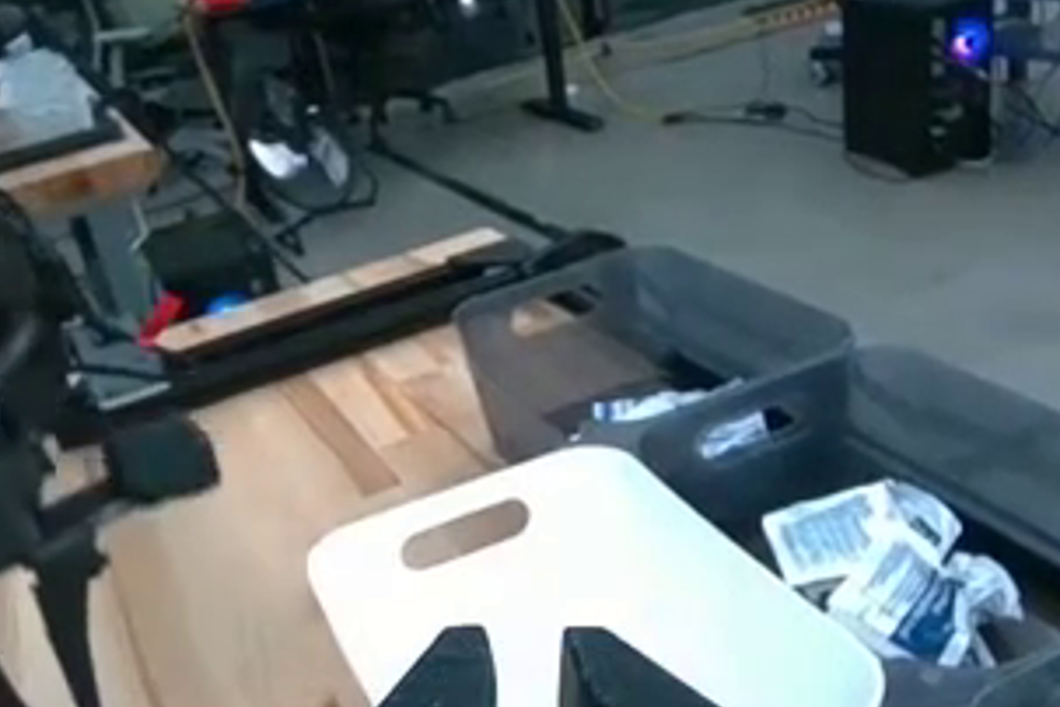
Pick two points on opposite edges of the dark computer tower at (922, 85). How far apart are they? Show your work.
True span ≈ 40.9 cm
Endpoints: (844, 85), (988, 85)
Span in pixels = 988 − 844 = 144 px
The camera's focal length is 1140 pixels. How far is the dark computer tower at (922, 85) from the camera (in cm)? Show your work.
Depth = focal length × true span / span in pixels = 1140 × 40.9 / 144 = 323.8 cm
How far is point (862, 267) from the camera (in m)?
2.745
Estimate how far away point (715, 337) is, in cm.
62.9
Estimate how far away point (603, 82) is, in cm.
460.7
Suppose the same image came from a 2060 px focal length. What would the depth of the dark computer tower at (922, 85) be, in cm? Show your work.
Depth = focal length × true span / span in pixels = 2060 × 40.9 / 144 = 585.1 cm
